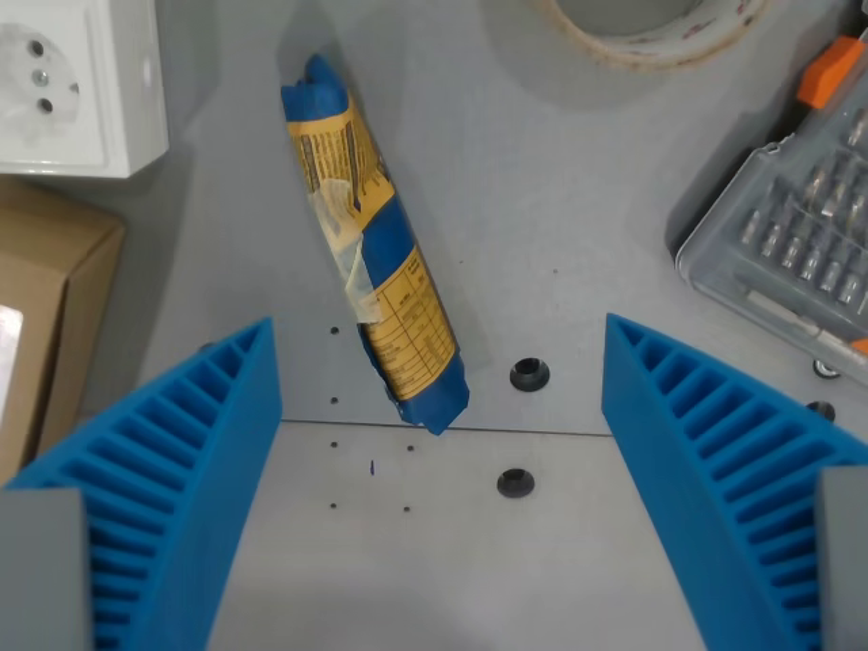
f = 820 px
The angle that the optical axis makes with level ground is 64 deg.
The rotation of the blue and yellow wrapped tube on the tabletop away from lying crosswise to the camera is 70 deg.
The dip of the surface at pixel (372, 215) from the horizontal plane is 63 deg.
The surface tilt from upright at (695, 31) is 2 deg.
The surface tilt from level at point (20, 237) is 86 deg.
